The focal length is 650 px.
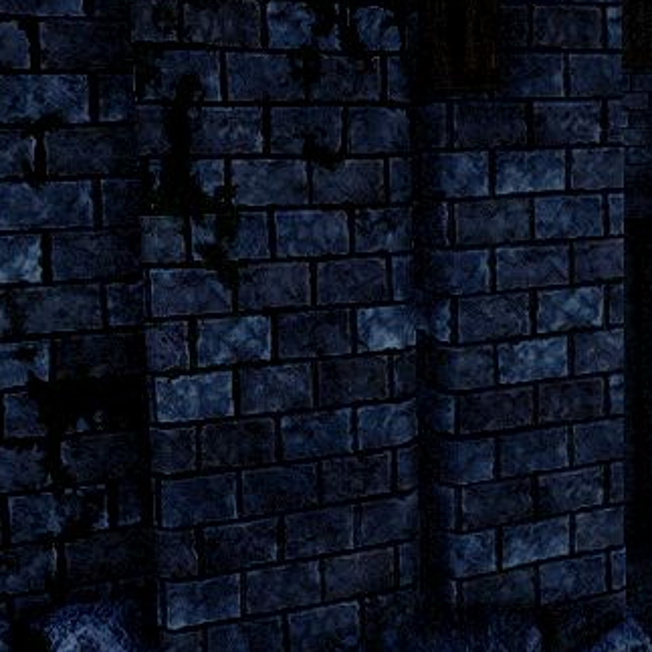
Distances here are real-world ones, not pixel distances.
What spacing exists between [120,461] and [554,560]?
1.79 m

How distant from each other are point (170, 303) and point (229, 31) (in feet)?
3.13

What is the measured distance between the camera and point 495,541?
110 inches

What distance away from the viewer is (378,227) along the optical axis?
7.74ft

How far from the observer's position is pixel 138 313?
2479mm

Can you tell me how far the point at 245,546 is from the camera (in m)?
2.50

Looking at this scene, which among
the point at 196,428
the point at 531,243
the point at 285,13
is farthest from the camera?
the point at 531,243

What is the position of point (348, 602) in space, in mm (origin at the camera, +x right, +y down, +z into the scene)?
(76, 1000, 2661)

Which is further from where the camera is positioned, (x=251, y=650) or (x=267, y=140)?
(x=251, y=650)

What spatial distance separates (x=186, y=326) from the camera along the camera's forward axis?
225 cm

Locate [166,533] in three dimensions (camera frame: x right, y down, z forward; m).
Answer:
(-0.56, 0.70, 2.41)

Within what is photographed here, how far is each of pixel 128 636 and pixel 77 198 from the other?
64.1 inches

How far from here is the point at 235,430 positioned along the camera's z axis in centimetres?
238

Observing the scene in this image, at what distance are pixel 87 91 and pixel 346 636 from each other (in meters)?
2.25

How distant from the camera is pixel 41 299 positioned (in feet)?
7.77

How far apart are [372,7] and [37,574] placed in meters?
2.45

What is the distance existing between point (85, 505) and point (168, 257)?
106cm

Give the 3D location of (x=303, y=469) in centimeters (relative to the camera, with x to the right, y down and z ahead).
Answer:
(-9, 50, 249)

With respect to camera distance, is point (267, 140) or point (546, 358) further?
point (546, 358)

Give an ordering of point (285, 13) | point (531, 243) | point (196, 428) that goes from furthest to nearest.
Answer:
point (531, 243), point (196, 428), point (285, 13)

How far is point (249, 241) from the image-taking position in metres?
2.24

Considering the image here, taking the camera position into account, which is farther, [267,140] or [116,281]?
[116,281]

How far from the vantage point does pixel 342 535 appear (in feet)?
8.51
